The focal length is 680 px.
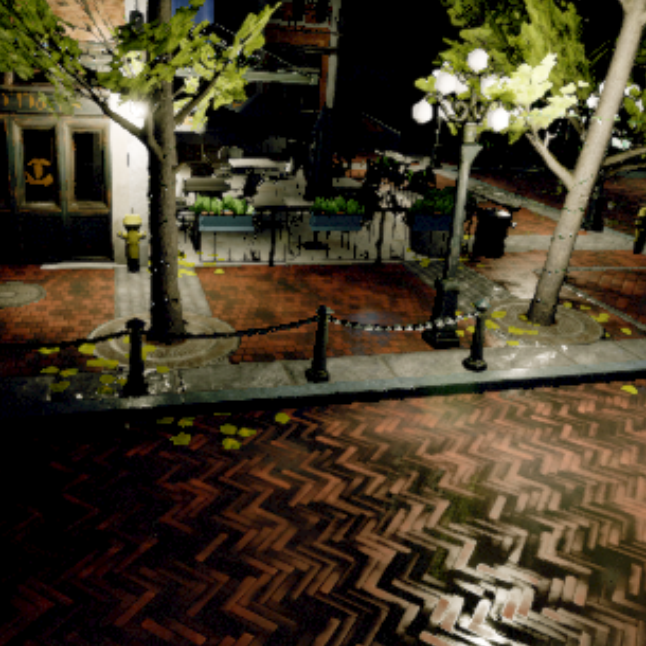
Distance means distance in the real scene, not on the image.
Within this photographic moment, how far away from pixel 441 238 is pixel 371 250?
1374 mm

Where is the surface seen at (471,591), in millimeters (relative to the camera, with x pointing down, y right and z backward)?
(1938, 1071, -5103)

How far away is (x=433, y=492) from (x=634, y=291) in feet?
24.6

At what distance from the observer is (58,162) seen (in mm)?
10444

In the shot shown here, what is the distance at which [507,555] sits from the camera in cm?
549

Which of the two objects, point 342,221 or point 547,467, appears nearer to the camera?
point 547,467

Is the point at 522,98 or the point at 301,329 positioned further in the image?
the point at 301,329

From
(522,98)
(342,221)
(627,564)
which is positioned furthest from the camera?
(342,221)

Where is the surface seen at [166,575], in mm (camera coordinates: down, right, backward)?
(1797, -1137, -5027)

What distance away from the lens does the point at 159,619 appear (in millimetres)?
4659

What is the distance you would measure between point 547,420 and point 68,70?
624 centimetres

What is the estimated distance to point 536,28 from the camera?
8137mm

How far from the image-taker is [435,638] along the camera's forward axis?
4.68 m

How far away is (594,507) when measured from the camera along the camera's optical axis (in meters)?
6.17

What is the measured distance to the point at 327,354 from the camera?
8.48 meters

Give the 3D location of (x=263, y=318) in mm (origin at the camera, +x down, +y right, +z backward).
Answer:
(-85, -841, -9461)

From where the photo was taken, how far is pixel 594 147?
8.69m

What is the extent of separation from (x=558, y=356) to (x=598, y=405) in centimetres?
103

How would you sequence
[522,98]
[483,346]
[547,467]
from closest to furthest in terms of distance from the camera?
[547,467] < [522,98] < [483,346]

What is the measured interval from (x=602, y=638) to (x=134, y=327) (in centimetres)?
477

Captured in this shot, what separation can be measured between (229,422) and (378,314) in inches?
140

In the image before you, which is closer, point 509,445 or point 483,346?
point 509,445

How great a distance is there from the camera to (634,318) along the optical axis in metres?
10.6
